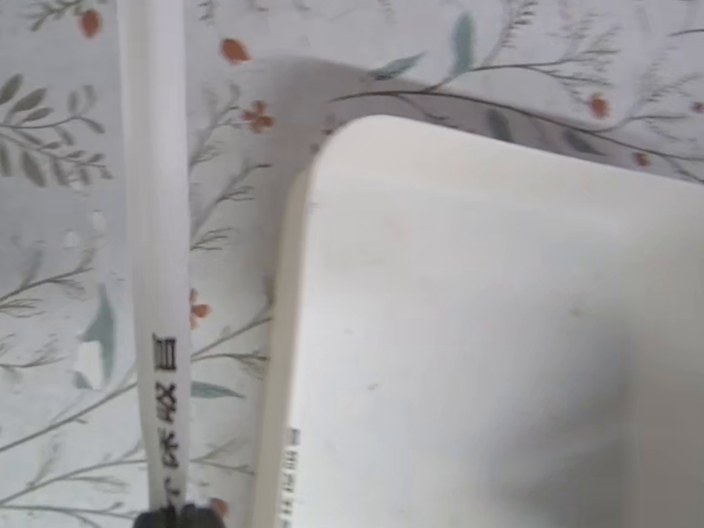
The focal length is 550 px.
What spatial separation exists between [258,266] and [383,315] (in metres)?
0.052

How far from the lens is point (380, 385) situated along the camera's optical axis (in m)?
0.221

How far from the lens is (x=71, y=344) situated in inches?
6.92

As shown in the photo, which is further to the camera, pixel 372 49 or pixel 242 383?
pixel 372 49

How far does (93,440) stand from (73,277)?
5.4 centimetres

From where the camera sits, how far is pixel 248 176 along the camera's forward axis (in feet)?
0.684

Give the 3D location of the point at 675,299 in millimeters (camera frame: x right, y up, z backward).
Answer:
(129, -12, -278)

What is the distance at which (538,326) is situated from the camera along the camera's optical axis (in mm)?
253

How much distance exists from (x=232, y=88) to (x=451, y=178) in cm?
9.3

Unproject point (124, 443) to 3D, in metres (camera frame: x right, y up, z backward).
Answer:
(-0.081, -0.060, -0.184)

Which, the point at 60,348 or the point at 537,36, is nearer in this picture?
the point at 60,348

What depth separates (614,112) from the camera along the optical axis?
0.969ft

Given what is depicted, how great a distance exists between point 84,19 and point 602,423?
0.258 metres

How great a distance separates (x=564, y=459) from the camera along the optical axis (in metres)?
0.256

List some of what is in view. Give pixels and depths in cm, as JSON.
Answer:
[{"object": "storage box", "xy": [503, 339], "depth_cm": 24.5}]

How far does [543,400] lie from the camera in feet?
0.827

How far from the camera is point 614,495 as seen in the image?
0.891 ft
